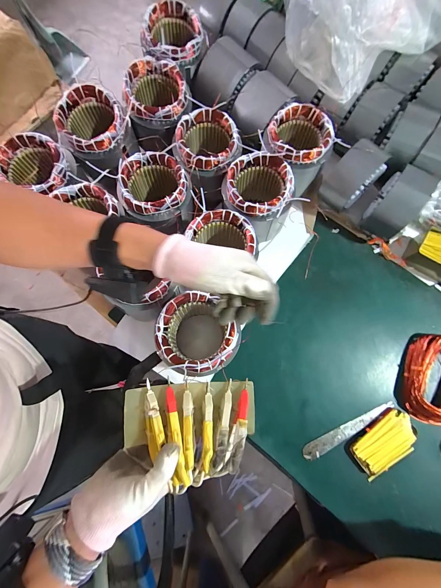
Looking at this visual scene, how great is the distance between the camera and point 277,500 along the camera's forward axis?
119.4 cm

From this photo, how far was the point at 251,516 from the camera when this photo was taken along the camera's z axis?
1.190 metres

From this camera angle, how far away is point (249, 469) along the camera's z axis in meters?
1.305

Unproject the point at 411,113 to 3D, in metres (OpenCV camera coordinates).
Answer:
(0.440, -0.414, 0.568)

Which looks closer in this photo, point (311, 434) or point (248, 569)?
point (311, 434)

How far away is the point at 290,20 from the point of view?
1.847ft

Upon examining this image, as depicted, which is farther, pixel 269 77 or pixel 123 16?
pixel 123 16

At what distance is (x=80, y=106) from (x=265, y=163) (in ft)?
1.428

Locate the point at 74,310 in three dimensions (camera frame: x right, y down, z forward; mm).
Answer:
(-755, 83, 1280)

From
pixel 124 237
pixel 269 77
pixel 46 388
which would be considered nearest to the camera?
pixel 124 237

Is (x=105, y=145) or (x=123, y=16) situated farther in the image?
(x=123, y=16)

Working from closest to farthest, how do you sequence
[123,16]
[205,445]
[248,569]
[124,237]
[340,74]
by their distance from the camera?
1. [124,237]
2. [205,445]
3. [340,74]
4. [248,569]
5. [123,16]

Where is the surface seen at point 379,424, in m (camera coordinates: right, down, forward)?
(0.345, 0.282, 0.535)

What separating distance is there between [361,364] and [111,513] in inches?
21.32

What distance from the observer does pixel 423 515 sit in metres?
0.506

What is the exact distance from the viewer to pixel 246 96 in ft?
1.967

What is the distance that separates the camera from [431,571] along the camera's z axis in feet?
1.296

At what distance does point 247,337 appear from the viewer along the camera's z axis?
23.50 inches

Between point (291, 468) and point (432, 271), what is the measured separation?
23.03 inches

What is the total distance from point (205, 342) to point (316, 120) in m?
0.572

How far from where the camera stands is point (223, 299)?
1.099 ft

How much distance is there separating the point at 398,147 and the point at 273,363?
0.587 m

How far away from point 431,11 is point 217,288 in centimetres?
82.8
